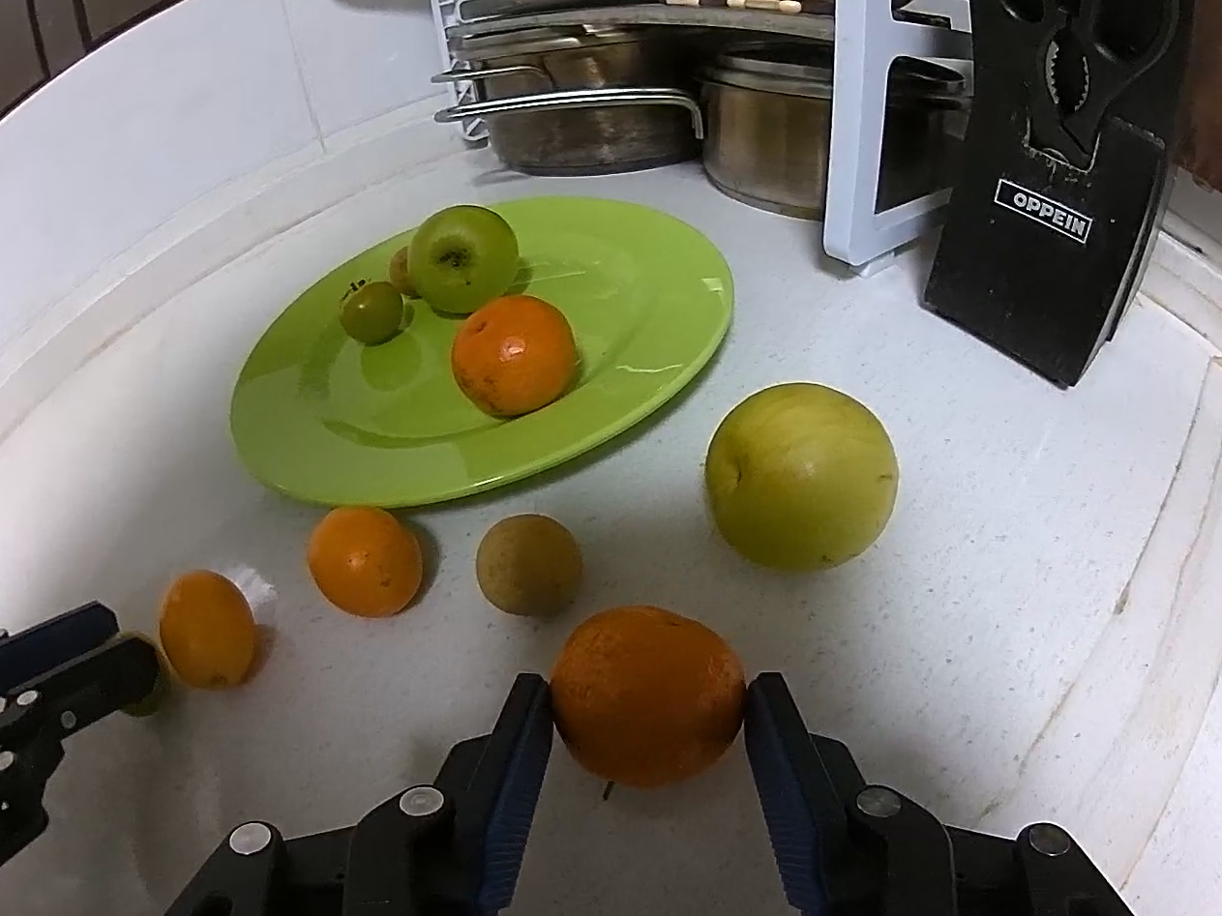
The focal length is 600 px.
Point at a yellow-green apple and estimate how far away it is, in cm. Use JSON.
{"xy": [800, 475], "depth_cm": 13.4}
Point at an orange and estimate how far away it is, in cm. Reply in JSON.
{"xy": [647, 695], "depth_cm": 10.7}
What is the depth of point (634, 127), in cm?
33.8
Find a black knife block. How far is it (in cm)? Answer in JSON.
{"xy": [1061, 183], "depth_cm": 15.8}
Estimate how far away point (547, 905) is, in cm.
11.4
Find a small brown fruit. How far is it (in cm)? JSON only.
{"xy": [529, 565], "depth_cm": 14.7}
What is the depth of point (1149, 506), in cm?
16.7
